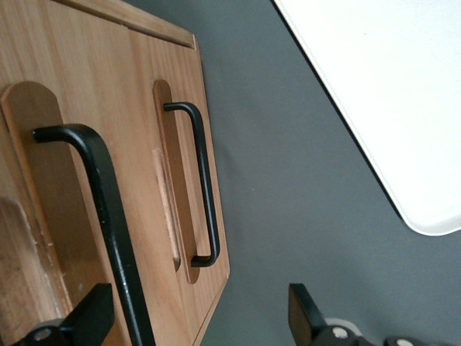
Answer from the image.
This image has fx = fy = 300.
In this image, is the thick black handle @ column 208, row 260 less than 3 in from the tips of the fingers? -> no
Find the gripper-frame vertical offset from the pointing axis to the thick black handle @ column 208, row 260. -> down by 1.7 in
